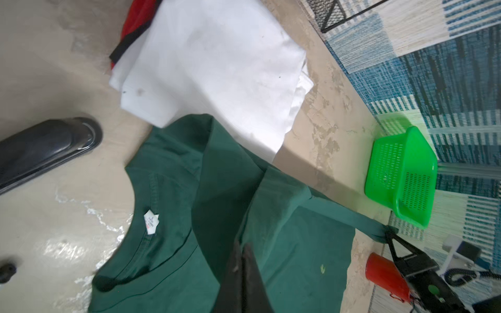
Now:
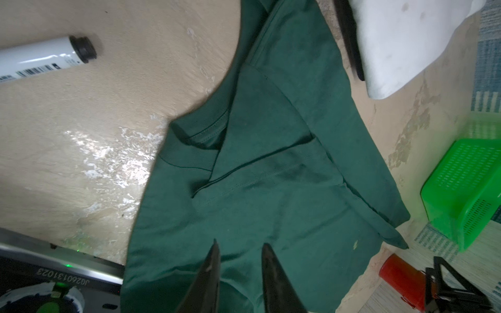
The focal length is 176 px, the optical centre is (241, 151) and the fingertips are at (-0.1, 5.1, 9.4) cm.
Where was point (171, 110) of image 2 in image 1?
[93, 267]
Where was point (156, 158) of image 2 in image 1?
[87, 311]
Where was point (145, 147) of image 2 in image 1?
[77, 305]
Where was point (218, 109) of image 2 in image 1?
[133, 245]
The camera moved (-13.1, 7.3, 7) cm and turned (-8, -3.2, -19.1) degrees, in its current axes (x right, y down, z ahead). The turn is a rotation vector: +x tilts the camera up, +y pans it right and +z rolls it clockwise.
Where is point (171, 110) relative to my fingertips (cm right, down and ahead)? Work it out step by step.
Same point in image 1: (93, 267)
Lens distortion: small
Without the rotation = (93, 267) rotated by (8, 3.2, 19.1) degrees = (94, 185)
Disparity in x = 94 − 171 = -77 px
Pixels from centre = 94 − 241 = -147 px
Depth = (focal length × move right − pixels from centre × move ahead) ÷ disparity = (176 × (-13.1) − (-147) × 7) ÷ (-77) = (-2305.6 − (-1029)) ÷ (-77) = -1276.6 ÷ (-77) = 16.6 cm
Right of the camera ≈ -6.6 cm
Down from the camera ≈ -3.6 cm
From the fingertips = (right, down, depth) − fingertips = (-6.6, -3.6, 16.6) − (-0.1, 5.1, 9.4) = (-6.5, -8.7, 7.2) cm
Between the fingers? no
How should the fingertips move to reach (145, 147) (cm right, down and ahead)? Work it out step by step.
Same point in image 1: (77, 305)
Lens distortion: small
Without the rotation = (77, 305) rotated by (8, 3.2, 19.1) degrees = (75, 210)
Disparity in x = 75 − 145 = -70 px
Pixels from centre = 75 − 241 = -166 px
Depth = (focal length × move right − pixels from centre × move ahead) ÷ disparity = (176 × (-13.1) − (-166) × 7) ÷ (-70) = (-2305.6 − (-1162)) ÷ (-70) = -1143.6 ÷ (-70) = 16.3 cm
Right of the camera = (x − centre x) × depth ÷ focal length = (145 − 241) × 16.3 ÷ 176 = -8.9 cm
Down from the camera = (y − centre y) × depth ÷ focal length = (147 − 151) × 16.3 ÷ 176 = -0.4 cm
From the fingertips = (right, down, depth) − fingertips = (-8.9, -0.4, 16.3) − (-0.1, 5.1, 9.4) = (-8.8, -5.5, 6.9) cm
Between the fingers? no
